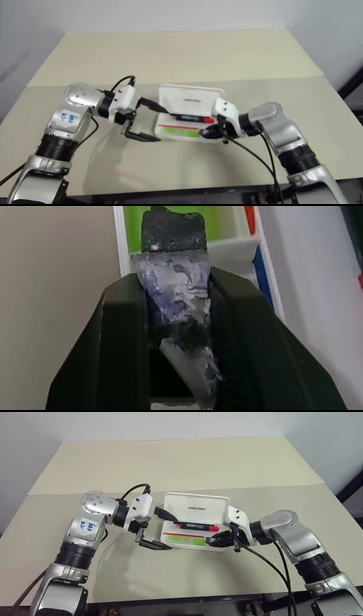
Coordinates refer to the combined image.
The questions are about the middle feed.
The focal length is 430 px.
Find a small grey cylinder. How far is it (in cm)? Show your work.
Position in the image: (174, 281)
Endpoints: (164, 207), (186, 385)
Span in the image = √((186 - 164)² + (385 - 207)²) = 179 px
Real span ≈ 3.8 cm
Distance = focal length × real span / span in the image = 430 × 3.8 / 179 = 9.1 cm
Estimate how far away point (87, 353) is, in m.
0.07
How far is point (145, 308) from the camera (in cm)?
7.9
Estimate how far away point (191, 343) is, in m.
0.08
